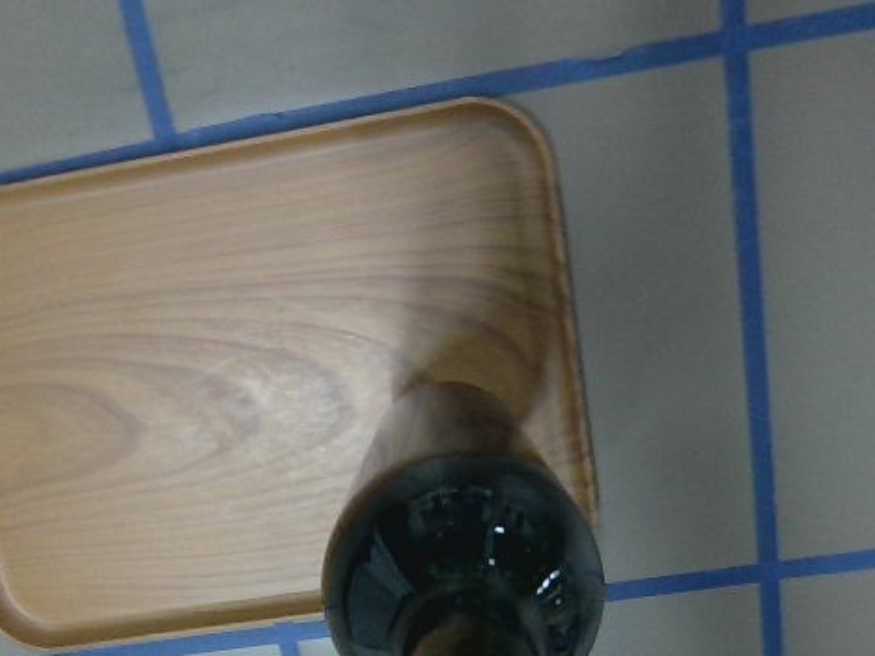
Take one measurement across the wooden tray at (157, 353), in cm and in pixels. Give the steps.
Physical span ≈ 22.5 cm
Edges: (198, 152), (285, 615)
Span in pixels = √((285 - 198)² + (615 - 152)²) = 471 px
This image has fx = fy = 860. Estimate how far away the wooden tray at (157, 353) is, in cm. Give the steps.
Depth = focal length · physical span / span in pixels = 860 · 22.5 / 471 = 41.1 cm
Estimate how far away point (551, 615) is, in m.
0.204
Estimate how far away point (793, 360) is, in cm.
39.2
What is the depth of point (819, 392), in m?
0.395
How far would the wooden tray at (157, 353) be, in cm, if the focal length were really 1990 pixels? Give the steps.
Depth = focal length · physical span / span in pixels = 1990 · 22.5 / 471 = 95.1 cm
